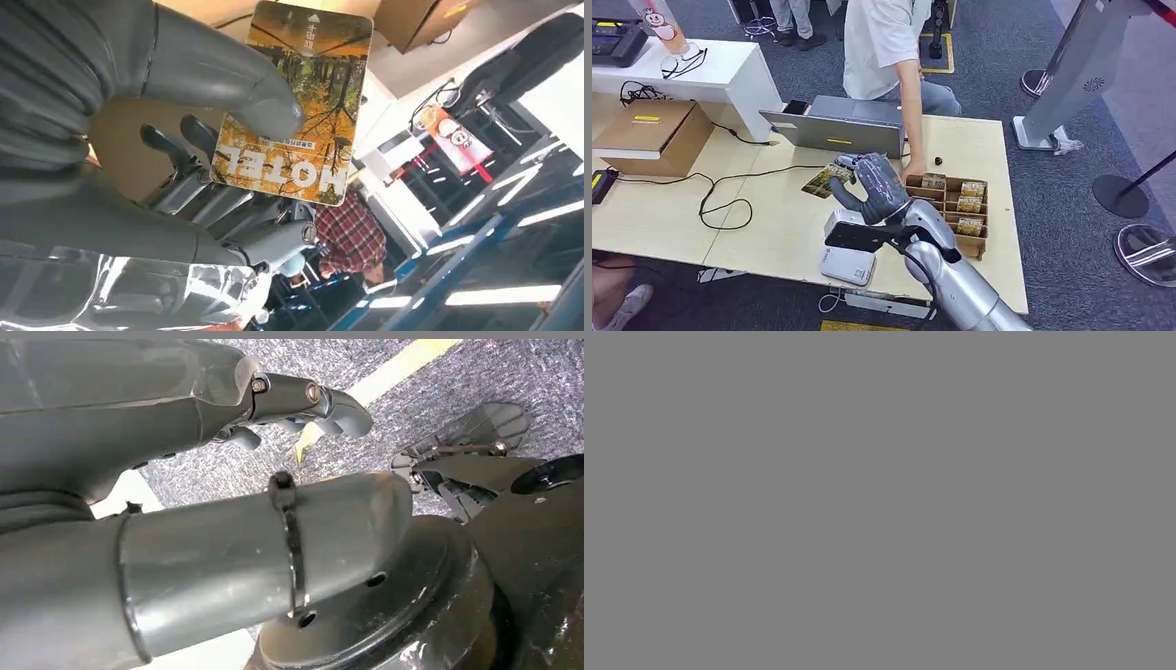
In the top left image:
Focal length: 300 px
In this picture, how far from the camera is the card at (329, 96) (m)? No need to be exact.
0.12 meters
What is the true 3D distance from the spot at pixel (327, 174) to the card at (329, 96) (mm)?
32 millimeters
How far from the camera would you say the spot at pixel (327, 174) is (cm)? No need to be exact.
12 centimeters
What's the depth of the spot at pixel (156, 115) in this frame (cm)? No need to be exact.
41 centimeters
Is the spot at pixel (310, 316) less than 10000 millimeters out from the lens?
Yes
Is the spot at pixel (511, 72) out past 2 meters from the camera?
No
